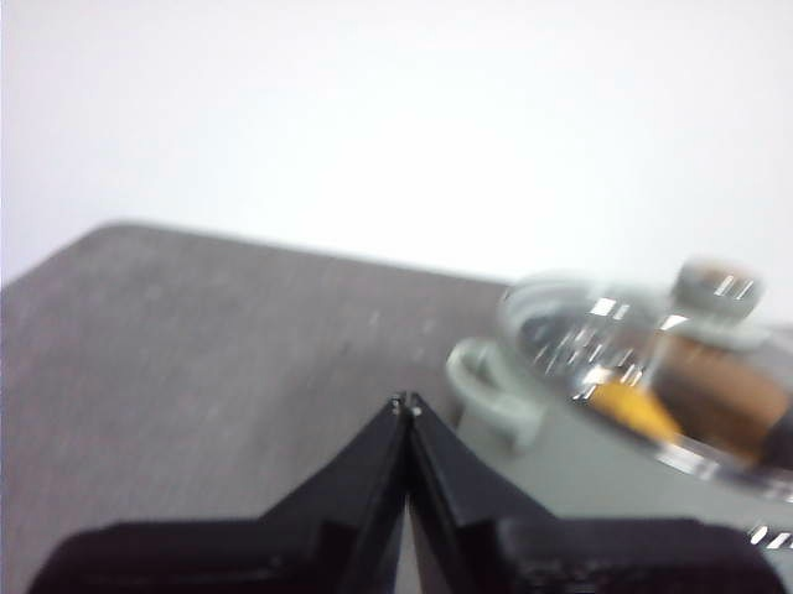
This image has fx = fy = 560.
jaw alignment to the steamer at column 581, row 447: Right 9 centimetres, down 10 centimetres
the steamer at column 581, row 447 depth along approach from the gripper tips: 12 centimetres
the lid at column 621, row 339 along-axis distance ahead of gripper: 29 centimetres
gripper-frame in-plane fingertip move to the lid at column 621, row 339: Right 17 centimetres, down 12 centimetres
